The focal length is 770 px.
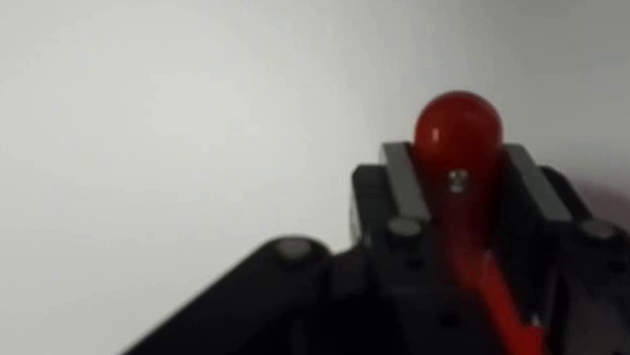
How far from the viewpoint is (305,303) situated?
113 millimetres

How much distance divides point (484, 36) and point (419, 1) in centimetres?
3.3

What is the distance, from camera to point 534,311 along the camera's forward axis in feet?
0.471

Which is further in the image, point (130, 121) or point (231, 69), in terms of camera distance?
point (130, 121)

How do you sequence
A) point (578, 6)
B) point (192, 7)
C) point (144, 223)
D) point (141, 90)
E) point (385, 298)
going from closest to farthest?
1. point (385, 298)
2. point (578, 6)
3. point (192, 7)
4. point (141, 90)
5. point (144, 223)

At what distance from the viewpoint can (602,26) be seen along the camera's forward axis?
32.2 centimetres

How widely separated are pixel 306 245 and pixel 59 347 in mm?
398

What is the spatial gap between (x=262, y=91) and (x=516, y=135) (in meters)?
0.125

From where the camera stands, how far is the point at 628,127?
0.333 metres

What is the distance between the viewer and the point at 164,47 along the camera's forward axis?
15.29 inches

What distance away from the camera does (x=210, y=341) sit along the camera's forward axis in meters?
0.102

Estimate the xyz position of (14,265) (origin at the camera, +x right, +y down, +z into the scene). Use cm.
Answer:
(-18.2, 5.3, 46.9)

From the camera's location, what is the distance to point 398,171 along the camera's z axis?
0.510 feet

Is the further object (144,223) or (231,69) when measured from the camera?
(144,223)

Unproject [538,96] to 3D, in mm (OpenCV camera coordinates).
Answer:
(100, -36, 340)

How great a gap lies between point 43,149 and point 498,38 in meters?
0.259

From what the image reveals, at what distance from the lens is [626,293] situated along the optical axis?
0.353 feet

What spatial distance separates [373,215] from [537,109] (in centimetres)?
21.7

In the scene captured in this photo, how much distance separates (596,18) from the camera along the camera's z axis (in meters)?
0.321

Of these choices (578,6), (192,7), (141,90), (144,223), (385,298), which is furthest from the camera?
(144,223)

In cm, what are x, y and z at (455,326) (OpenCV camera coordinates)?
(1.8, 1.9, 10.0)

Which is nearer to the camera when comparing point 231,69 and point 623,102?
point 623,102

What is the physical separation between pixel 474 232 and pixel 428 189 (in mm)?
13
